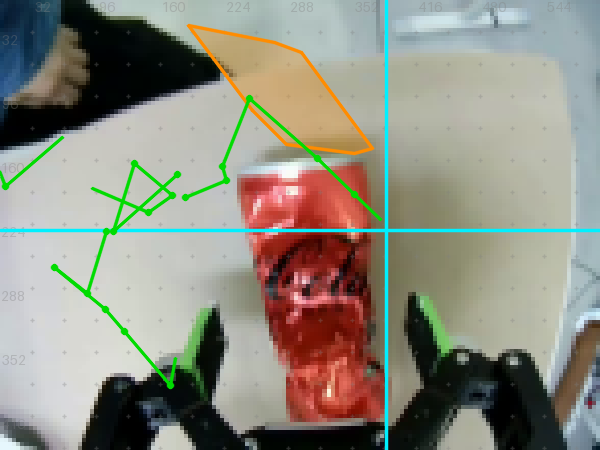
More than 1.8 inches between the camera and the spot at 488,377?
yes
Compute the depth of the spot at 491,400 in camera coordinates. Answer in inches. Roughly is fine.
3
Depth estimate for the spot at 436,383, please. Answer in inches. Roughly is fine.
3
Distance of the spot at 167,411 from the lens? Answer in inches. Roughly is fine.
4
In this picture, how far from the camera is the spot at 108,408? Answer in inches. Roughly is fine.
3
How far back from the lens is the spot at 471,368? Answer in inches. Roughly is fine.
4
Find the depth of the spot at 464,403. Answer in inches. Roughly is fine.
4
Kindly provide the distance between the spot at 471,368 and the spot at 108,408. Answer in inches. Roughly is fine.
4
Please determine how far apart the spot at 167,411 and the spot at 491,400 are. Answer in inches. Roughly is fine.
4
